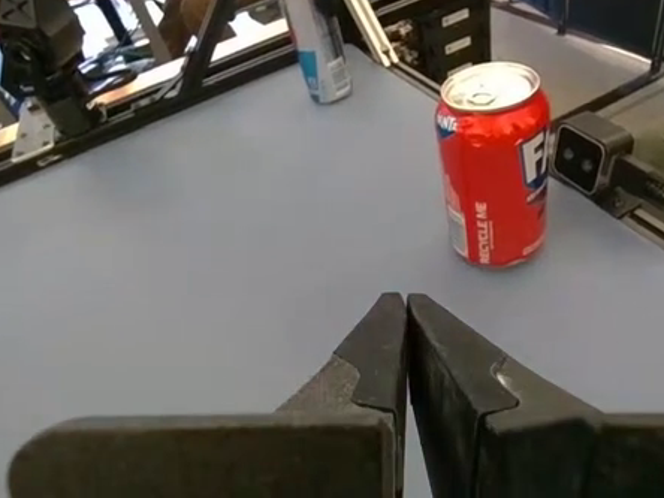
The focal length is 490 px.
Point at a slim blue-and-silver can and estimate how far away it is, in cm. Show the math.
Pixel: (313, 27)
Edge pixels: (294, 39), (337, 25)
Apparent size = sqrt((337 - 294)^2 + (39 - 25)^2) = 45 px
Real size: about 4.8 cm
Distance = focal length * real size / apparent size = 490 * 4.8 / 45 = 52.3 cm
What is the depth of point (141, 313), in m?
0.389
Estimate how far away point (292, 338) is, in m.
0.341
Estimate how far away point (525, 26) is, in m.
2.703
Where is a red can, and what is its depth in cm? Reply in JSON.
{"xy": [492, 117], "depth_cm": 26.4}
